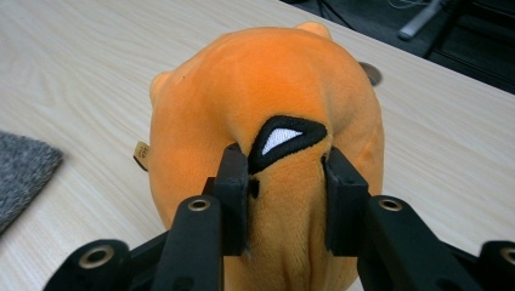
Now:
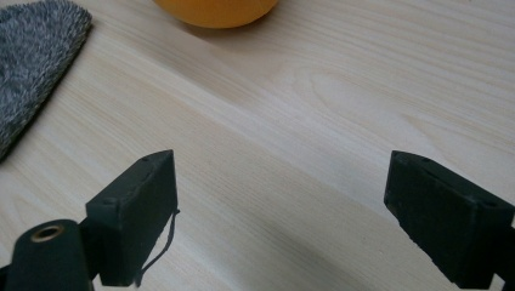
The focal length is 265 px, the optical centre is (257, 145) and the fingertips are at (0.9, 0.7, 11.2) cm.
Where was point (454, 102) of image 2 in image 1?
out of view
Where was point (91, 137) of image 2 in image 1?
out of view
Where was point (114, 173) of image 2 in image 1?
out of view
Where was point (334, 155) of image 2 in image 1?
out of view
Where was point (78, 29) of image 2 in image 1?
[44, 170]
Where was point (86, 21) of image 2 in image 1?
[56, 160]
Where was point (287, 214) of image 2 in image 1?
out of view
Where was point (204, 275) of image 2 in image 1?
out of view
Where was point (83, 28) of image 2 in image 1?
[50, 168]
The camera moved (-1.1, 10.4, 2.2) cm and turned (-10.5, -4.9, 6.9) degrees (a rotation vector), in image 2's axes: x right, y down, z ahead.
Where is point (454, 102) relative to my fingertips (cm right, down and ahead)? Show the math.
In image 1: out of view, so can't triangulate
Depth ≈ 17.7 cm
Right of the camera ≈ 13.4 cm
Down from the camera ≈ -2.9 cm
From the fingertips = (right, down, depth) - fingertips = (13.4, -2.9, 17.7) - (0.9, 0.7, 11.2) = (12.5, -3.6, 6.5) cm
If I closed now, would that point be between the fingertips? no
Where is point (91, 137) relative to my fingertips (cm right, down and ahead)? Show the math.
In image 1: out of view, so can't triangulate
Depth ≈ 19.9 cm
Right of the camera = (x - centre x) × depth / focal length = (91 - 257) × 19.9 / 265 = -12.5 cm
Down from the camera = (y - centre y) × depth / focal length = (137 - 145) × 19.9 / 265 = -0.6 cm
From the fingertips = (right, down, depth) - fingertips = (-12.5, -0.6, 19.9) - (0.9, 0.7, 11.2) = (-13.4, -1.3, 8.7) cm
If I closed now, would that point be between the fingertips? no
